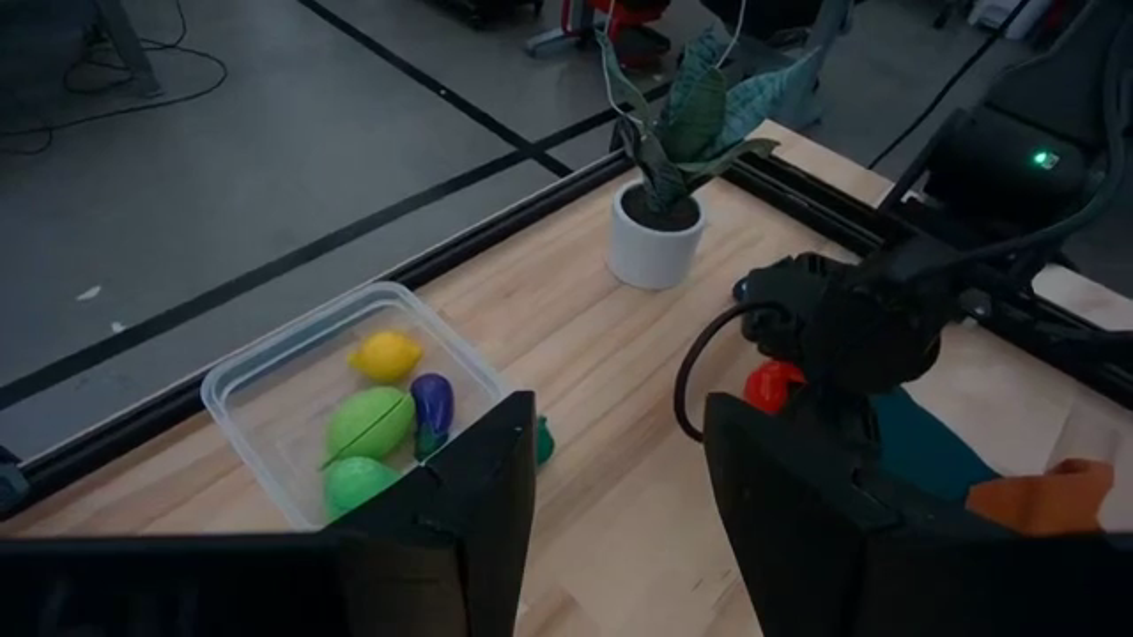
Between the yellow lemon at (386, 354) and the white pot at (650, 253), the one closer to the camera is the yellow lemon.
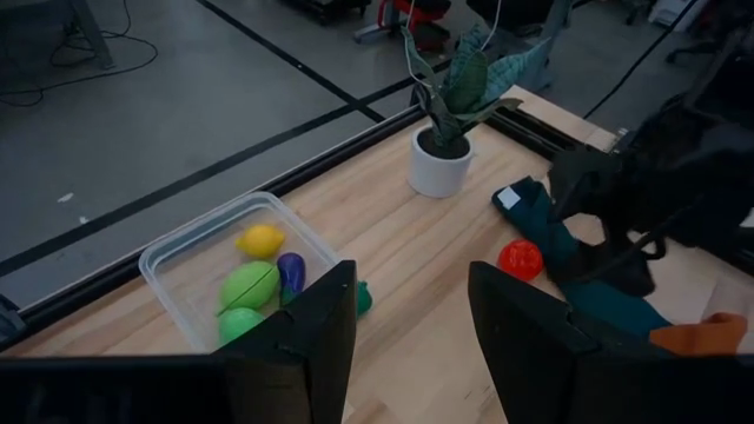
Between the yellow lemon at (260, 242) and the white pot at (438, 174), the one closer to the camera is the yellow lemon.
